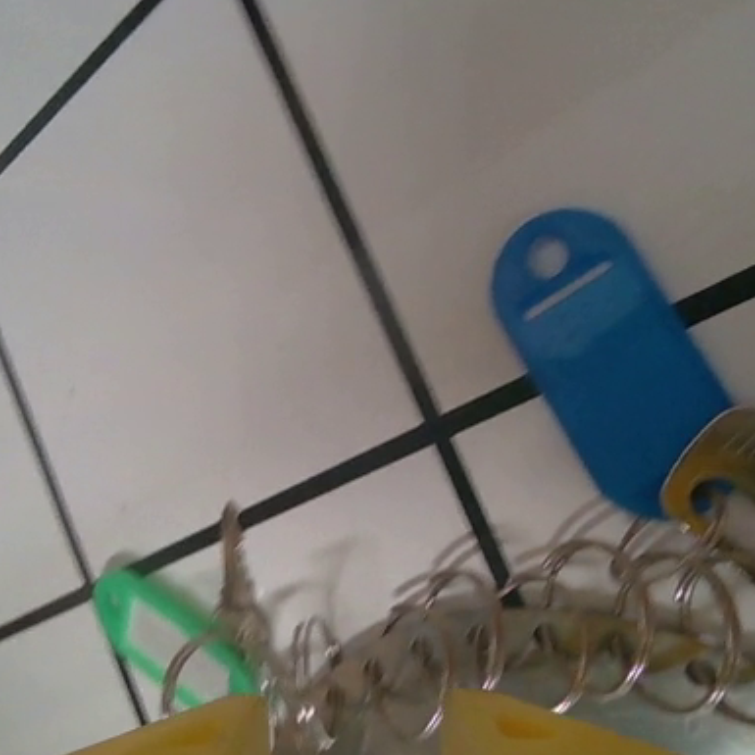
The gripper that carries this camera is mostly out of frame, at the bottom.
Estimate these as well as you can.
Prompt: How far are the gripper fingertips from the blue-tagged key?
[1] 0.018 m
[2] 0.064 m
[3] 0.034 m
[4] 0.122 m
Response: [2] 0.064 m

